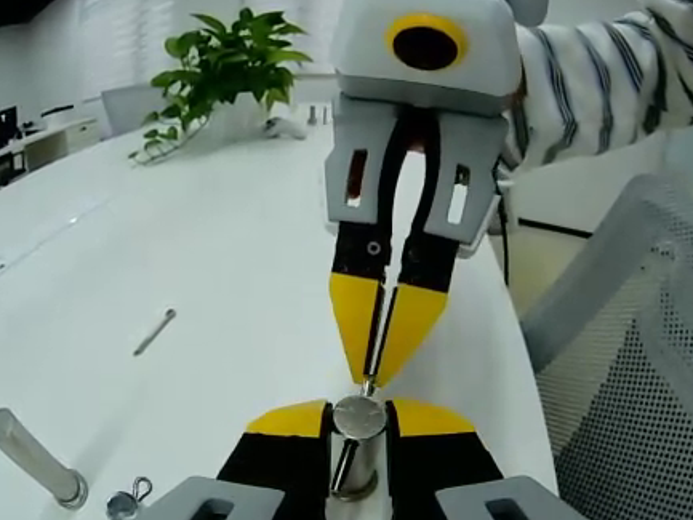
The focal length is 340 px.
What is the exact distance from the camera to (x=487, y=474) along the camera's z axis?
0.199 feet

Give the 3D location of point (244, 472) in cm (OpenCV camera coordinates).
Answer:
(-2.4, 4.9, 6.5)

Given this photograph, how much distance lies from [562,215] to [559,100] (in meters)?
2.511

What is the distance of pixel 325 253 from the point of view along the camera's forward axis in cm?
33.8

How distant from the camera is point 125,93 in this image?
106.6 centimetres

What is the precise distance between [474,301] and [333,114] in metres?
0.205

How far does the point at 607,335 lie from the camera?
19.5cm

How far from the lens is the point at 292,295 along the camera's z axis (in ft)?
0.911

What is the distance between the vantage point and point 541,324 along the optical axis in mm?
241

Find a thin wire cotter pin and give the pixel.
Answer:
(370,386)

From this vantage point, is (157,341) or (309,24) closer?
(157,341)

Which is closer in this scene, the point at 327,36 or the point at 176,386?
the point at 176,386

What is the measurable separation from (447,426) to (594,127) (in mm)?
219

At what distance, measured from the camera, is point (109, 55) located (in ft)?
7.850

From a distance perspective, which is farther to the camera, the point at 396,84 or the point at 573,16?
the point at 573,16

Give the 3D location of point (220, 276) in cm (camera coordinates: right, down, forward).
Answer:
(-11.5, 1.5, 29.5)

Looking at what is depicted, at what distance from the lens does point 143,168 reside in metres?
0.606

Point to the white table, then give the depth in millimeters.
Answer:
[218, 263], 313 millimeters

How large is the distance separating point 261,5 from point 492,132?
109.16 inches
